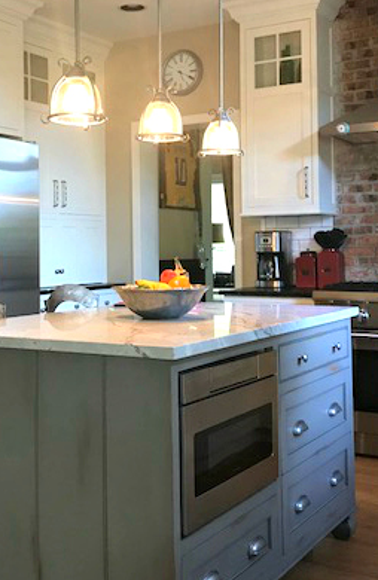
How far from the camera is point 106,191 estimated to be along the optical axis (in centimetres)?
583

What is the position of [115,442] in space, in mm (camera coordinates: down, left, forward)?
(406, 197, 2066)

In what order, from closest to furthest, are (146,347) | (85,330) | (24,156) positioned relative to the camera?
1. (146,347)
2. (85,330)
3. (24,156)

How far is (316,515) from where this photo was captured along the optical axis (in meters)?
2.83

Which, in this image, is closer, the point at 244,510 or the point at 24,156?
the point at 244,510

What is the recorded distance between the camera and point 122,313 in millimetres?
2972

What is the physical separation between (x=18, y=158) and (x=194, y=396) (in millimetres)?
2839

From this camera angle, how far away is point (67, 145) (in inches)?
214

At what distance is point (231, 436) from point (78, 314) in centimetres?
89

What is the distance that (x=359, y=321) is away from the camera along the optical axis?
4.30 metres

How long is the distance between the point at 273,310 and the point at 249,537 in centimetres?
98

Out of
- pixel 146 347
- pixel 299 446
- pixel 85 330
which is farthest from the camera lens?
pixel 299 446

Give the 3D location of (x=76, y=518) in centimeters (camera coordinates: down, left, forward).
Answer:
(63, 31, 215)

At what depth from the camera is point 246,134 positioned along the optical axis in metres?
4.94

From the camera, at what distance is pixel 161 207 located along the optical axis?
24.6ft

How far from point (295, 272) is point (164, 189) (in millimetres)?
2785

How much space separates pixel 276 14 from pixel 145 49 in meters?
1.27

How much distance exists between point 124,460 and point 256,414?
1.76ft

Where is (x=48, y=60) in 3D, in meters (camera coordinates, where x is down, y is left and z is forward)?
(-1.63, 1.00, 5.27)

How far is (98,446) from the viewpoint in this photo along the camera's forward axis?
2.10 metres

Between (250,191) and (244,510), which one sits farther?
(250,191)

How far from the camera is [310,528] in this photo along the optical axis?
9.13 ft

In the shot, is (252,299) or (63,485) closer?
(63,485)
